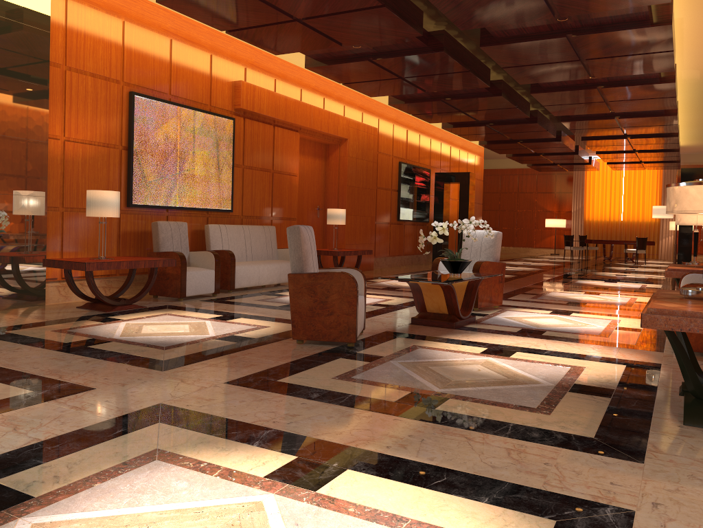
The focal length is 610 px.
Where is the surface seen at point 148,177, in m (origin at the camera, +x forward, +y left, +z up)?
(7.93, 2.64, 0.81)

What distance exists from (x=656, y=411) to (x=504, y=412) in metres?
0.87

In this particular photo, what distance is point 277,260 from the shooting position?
9.49m

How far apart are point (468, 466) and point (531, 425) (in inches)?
27.0

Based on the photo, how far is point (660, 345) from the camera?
5.35m

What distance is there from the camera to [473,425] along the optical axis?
3010 mm

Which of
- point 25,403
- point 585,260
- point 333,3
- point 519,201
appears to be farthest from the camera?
point 519,201

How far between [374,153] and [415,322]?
25.5 ft

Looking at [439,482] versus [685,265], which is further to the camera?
[685,265]

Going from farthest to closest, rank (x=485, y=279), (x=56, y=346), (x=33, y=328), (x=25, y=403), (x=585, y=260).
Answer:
(x=585, y=260) → (x=485, y=279) → (x=33, y=328) → (x=56, y=346) → (x=25, y=403)

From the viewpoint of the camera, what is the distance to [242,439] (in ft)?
8.94

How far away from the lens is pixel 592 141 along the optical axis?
15.4 meters

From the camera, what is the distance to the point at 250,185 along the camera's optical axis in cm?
987

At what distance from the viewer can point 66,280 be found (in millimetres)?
6428

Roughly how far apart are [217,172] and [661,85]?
6.94 metres

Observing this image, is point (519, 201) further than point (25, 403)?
Yes

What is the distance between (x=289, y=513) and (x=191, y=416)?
3.74 feet

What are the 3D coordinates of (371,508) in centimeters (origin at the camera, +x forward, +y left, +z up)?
(210, -7, -93)

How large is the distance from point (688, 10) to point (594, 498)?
865cm

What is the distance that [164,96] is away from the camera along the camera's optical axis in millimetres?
8189

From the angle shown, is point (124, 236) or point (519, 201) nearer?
point (124, 236)

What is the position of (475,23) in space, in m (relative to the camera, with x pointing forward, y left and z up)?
(6.81, -1.39, 2.42)

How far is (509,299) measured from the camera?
339 inches
